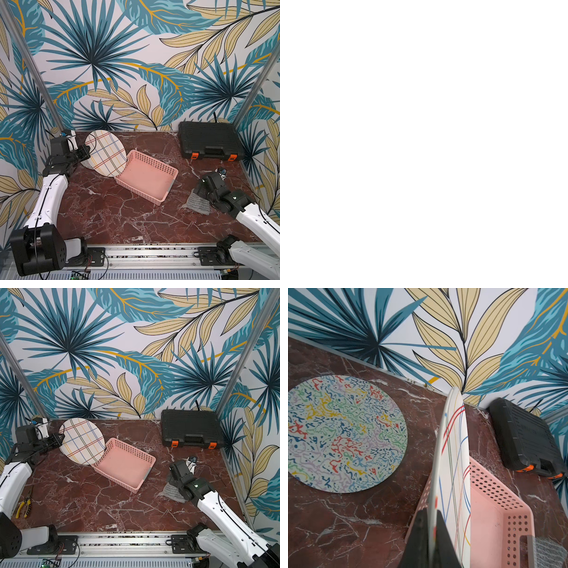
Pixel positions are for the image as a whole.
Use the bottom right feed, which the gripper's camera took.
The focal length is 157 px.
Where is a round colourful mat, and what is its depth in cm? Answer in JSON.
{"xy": [339, 433], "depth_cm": 32.5}
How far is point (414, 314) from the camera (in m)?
0.380
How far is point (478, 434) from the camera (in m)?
0.586
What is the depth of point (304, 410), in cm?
30.8
